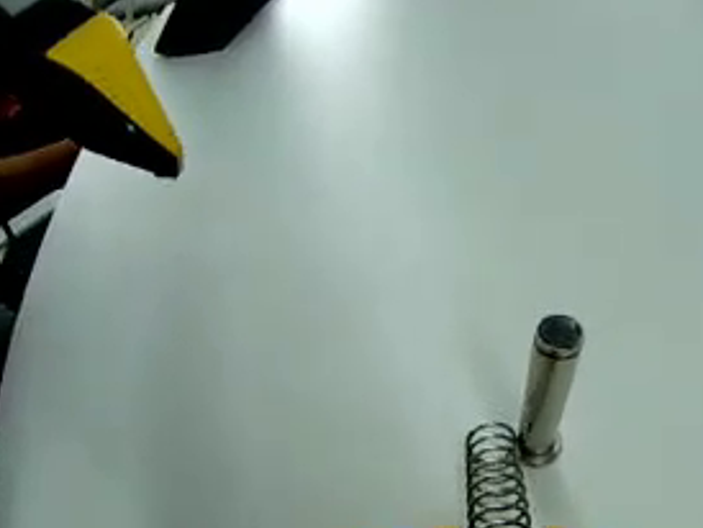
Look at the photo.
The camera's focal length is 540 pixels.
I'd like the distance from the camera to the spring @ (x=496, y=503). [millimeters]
143

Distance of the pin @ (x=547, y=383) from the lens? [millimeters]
121

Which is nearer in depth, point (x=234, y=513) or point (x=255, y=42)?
point (x=234, y=513)

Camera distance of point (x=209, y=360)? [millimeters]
199

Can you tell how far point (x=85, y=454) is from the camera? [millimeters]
176

